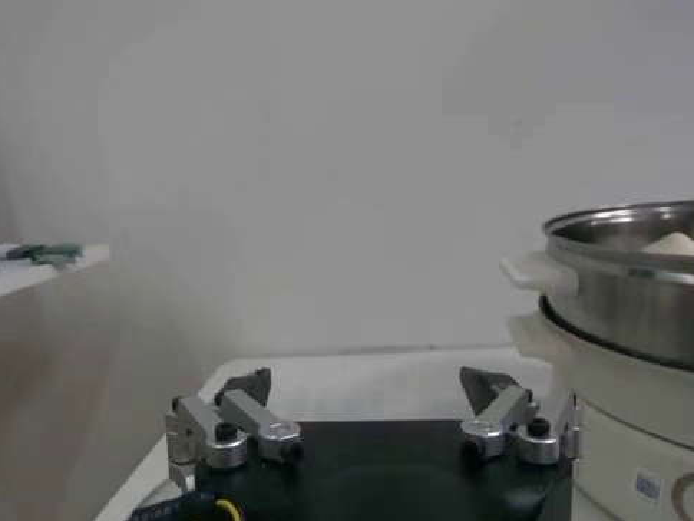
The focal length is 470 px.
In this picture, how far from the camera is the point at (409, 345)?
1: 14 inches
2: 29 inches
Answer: 2: 29 inches
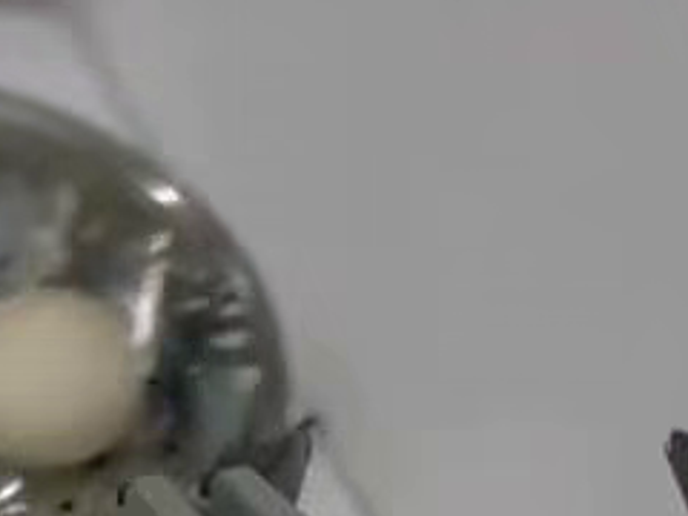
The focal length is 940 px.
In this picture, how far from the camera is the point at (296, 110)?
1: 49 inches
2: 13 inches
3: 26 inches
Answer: 3: 26 inches
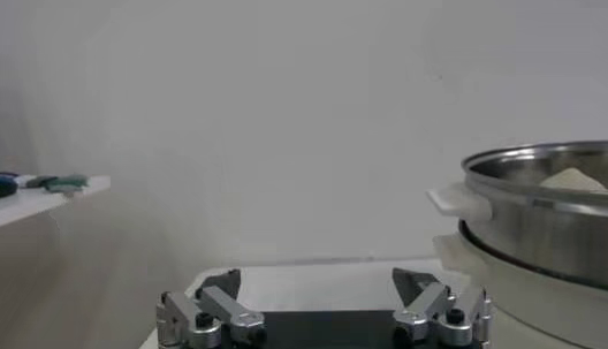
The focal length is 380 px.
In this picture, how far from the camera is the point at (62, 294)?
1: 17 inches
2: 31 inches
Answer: 2: 31 inches
